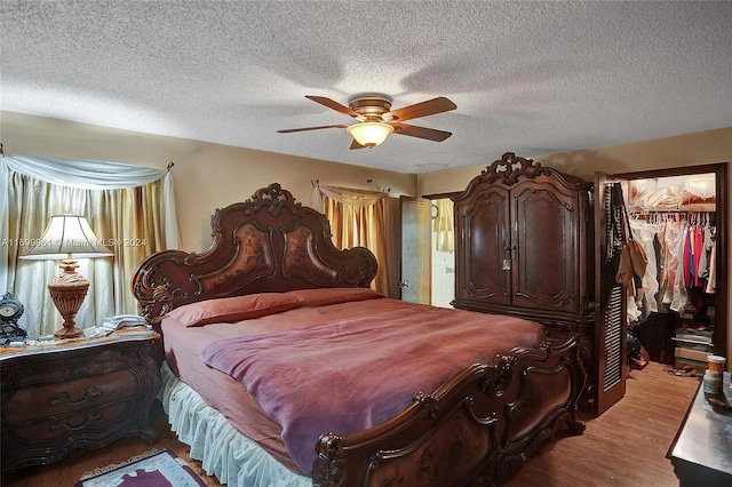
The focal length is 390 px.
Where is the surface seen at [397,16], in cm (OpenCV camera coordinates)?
(13, -94, 160)

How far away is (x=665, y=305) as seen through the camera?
463cm

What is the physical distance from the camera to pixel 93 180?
3.00 m

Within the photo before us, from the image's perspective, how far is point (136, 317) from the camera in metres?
3.05

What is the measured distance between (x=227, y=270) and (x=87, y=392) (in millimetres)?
1354

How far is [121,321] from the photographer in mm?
2904

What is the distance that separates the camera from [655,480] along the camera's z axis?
2.31 m

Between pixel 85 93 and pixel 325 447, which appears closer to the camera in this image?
pixel 325 447

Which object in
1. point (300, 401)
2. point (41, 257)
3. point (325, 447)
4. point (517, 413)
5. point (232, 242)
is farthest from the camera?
point (232, 242)

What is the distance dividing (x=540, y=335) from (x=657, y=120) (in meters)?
1.89

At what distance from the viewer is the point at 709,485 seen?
1.43m

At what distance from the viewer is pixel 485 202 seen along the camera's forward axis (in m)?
4.00

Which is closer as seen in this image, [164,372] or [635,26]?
[635,26]

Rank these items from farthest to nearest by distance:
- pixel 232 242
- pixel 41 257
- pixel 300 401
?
pixel 232 242
pixel 41 257
pixel 300 401

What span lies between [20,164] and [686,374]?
20.7 ft

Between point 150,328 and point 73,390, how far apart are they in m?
0.61

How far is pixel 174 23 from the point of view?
1.66 metres

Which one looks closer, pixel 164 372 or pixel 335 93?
pixel 335 93

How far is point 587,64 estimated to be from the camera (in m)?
2.04

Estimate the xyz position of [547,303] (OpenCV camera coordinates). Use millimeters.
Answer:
(1651, 547, 3541)

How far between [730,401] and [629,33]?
1.85 metres

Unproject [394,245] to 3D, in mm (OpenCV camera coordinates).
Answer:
(380, 23, 5270)

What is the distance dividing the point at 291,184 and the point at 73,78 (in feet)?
7.37
